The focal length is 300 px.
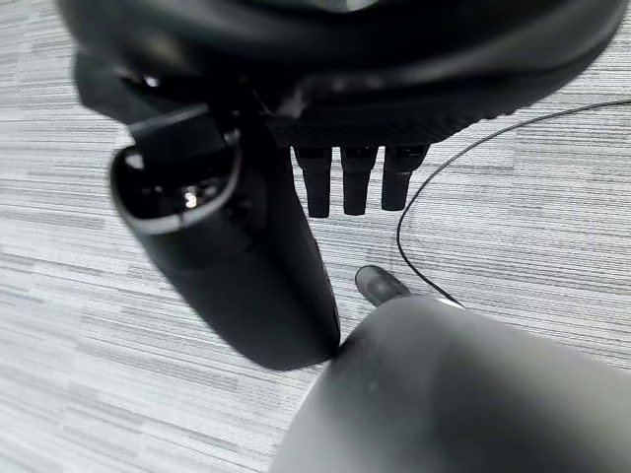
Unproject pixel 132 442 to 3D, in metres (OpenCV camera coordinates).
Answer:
(-0.436, 0.471, 0.710)

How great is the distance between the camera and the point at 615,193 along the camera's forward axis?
20.77 inches

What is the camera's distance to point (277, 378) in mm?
655

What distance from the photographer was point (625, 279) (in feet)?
1.74

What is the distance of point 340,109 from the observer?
55 mm

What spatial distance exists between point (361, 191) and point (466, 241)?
500mm

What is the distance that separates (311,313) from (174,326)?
735 millimetres

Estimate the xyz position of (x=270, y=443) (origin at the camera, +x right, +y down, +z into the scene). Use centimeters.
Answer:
(-9.6, 43.1, 64.9)

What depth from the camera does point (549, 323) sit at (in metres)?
0.55

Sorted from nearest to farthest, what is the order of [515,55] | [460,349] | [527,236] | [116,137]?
[515,55] < [460,349] < [527,236] < [116,137]

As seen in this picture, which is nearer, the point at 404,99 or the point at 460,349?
the point at 404,99

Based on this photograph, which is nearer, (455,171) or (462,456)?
(462,456)

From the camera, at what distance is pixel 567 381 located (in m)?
0.10

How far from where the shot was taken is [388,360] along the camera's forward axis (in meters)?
0.11

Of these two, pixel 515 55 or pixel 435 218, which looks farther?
pixel 435 218

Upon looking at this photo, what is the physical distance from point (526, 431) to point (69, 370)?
999 millimetres

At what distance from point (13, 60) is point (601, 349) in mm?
1658

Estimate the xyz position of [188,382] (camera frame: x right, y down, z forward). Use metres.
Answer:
(-0.293, 0.318, 0.693)

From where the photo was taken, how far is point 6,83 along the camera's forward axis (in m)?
0.88

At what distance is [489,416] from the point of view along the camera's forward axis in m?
0.08

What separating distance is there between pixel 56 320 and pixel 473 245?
101.5 centimetres

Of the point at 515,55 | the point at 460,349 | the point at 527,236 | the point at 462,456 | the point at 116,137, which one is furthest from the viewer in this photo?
the point at 116,137

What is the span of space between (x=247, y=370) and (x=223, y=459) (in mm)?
205
